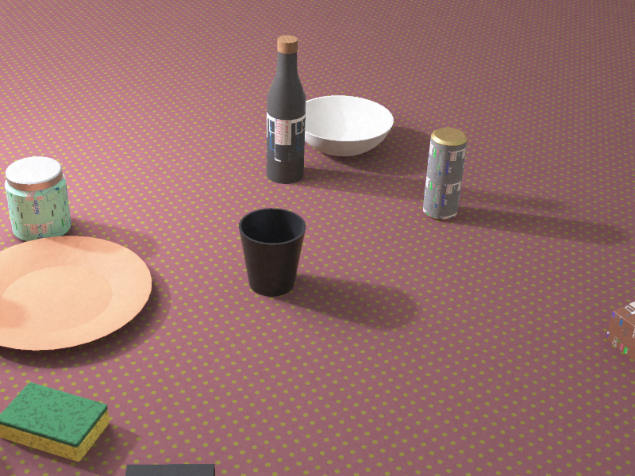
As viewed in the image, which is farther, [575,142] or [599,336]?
[575,142]

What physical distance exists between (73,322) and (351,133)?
0.650 metres

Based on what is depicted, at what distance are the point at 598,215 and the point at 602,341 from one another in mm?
313

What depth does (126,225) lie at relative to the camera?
1.418m

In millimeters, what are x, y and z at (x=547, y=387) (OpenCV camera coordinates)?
(275, 179, 1158)

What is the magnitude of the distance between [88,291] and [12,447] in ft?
0.916

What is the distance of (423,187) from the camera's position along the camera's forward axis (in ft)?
5.053

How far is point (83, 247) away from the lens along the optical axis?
1343 mm

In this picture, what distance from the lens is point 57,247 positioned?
1342 mm

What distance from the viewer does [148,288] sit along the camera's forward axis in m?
1.263

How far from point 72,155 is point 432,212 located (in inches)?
23.58

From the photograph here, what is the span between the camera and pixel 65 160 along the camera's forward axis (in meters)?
1.572

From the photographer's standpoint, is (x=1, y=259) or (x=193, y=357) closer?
(x=193, y=357)

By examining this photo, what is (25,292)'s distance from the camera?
1270 millimetres

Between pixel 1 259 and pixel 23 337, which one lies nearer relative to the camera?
pixel 23 337

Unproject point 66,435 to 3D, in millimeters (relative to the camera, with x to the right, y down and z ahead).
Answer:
(-267, 209, 1027)

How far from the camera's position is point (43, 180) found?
132.2 centimetres

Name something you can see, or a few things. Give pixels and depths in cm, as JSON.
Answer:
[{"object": "can", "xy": [444, 173], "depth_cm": 141.0}, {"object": "plate", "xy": [68, 291], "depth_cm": 127.5}, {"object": "cup", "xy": [271, 259], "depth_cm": 124.3}, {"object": "jar", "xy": [37, 198], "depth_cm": 132.7}]
